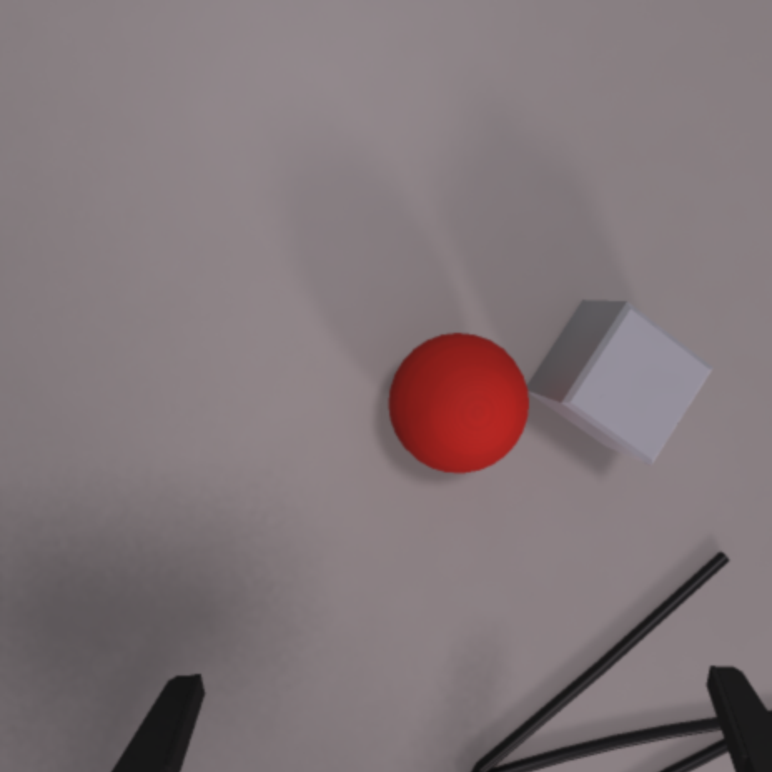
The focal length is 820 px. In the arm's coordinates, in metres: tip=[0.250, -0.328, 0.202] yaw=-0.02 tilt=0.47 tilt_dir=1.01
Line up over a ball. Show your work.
Ball: at (458, 403)
Where the gripper would land: (359, 503)
Gap right in the picture ≈ 0.018 m
Gap up in the picture ≈ 0.031 m
Picture right, in the arm's axes = (cos(yaw), sin(yaw)) = (cos(-0.02), sin(-0.02)) = (1.000, -0.020)
Picture up, in the arm's axes = (-sin(yaw), cos(yaw)) = (0.020, 1.000)
Move = gap right * picture right + gap up * picture up = 0.018 * (1.000, -0.020) + 0.031 * (0.020, 1.000) = (0.019, 0.031) m
Goal = tip + move = (0.250, -0.328) + (0.019, 0.031) = (0.269, -0.297) m
Distance to move = sqrt(0.019^2 + 0.031^2) = 0.036 m
Lined up before the move (within 0.02 m)? 0.036 >= 0.02, so no
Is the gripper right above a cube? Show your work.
Cube: at (619, 378)
Where the gripper would land: (359, 503)
Gap right in the picture ≈ 0.062 m
Gap up in the picture ≈ 0.035 m
Picture right, in the arm's axes = (cos(yaw), sin(yaw)) = (cos(-0.02), sin(-0.02)) = (1.000, -0.020)
Picture up, in the arm's axes = (-sin(yaw), cos(yaw)) = (0.020, 1.000)
Move = gap right * picture right + gap up * picture up = 0.062 * (1.000, -0.020) + 0.035 * (0.020, 1.000) = (0.063, 0.034) m
Goal = tip + move = (0.250, -0.328) + (0.063, 0.034) = (0.313, -0.294) m
Distance to move = sqrt(0.063^2 + 0.034^2) = 0.072 m
Lined up (within 0.02 m)? 0.072 >= 0.02, so no
